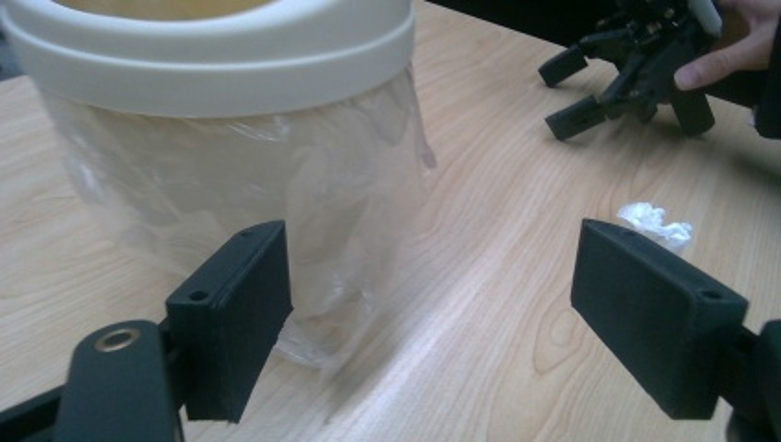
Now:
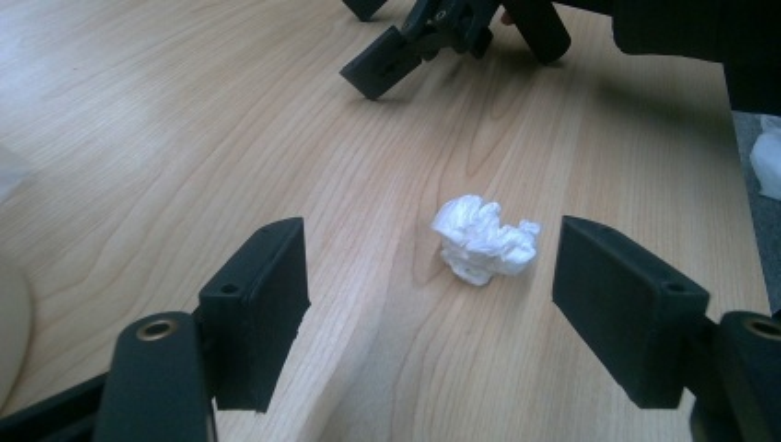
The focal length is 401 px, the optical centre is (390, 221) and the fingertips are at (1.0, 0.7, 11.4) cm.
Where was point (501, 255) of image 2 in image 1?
[667, 235]
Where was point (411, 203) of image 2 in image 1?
[592, 206]
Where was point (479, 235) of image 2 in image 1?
[652, 223]
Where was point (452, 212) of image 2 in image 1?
[633, 209]
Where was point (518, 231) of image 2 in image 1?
[678, 224]
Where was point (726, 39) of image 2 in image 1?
out of view
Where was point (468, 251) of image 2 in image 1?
[643, 231]
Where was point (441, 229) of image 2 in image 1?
[625, 217]
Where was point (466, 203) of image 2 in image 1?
[643, 205]
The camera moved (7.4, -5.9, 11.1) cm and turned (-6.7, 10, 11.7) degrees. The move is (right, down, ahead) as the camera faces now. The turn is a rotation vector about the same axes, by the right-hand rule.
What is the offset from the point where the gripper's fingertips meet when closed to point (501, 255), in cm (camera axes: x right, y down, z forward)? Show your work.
In image 1: (667, 235)
Lens distortion: small
Corrected for the turn = (667, 235) rotated by (6.7, -10, -11.7) degrees = (569, 144)
Disparity in y = 144 − 255 = -111 px
Pixels from centre = 144 − 221 = -77 px
Depth = (focal length × move down − pixels from centre × move ahead) / disparity = (401 × (-5.9) − (-77) × 11.1) / (-111) = (-2365.9 − (-854.7)) / (-111) = -1511.2 / (-111) = 13.6 cm
Right of the camera = (x − centre x) × depth / focal length = (501 − 390) × 13.6 / 401 = 3.8 cm
Down from the camera = (y − centre y) × depth / focal length = (255 − 221) × 13.6 / 401 = 1.2 cm
Offset = (right, down, depth) − fingertips = (3.8, 1.2, 13.6) − (1.0, 0.7, 11.4) = (2.8, 0.5, 2.2) cm
Would closing now pinch that exact spot? no
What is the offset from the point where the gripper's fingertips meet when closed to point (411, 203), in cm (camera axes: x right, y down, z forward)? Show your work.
In image 1: (592, 206)
Lens distortion: small
Corrected for the turn = (592, 206) rotated by (6.7, -10, -11.7) degrees = (502, 129)
Disparity in x = 502 − 411 = 91 px
Pixels from centre = 502 − 390 = 112 px
Depth = (focal length × move right − pixels from centre × move ahead) / disparity = (401 × 7.4 − 112 × 11.1) / 91 = (2967.4 − 1243.2) / 91 = 1724.2 / 91 = 18.9 cm
Right of the camera = (x − centre x) × depth / focal length = (411 − 390) × 18.9 / 401 = 1.0 cm
Down from the camera = (y − centre y) × depth / focal length = (203 − 221) × 18.9 / 401 = -0.8 cm
Offset = (right, down, depth) − fingertips = (1.0, -0.8, 18.9) − (1.0, 0.7, 11.4) = (0.0, -1.5, 7.5) cm
Would closing now pinch that exact spot? no
